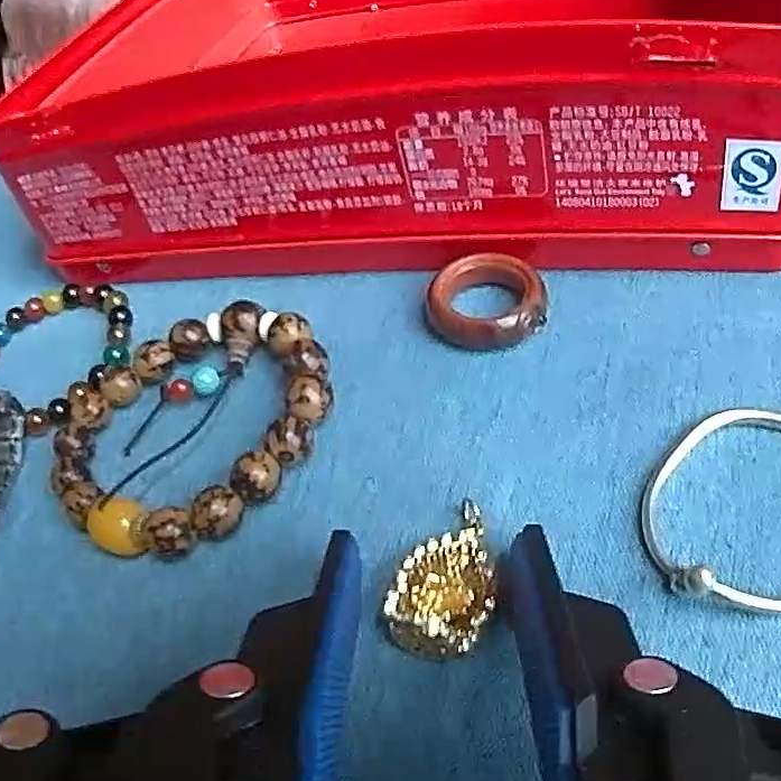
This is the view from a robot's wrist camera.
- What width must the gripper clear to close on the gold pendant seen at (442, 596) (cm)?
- 1.9cm.
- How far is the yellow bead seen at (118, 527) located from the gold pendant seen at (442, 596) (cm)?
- 7.3cm.
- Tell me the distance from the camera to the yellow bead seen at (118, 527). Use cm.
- 13.6cm.
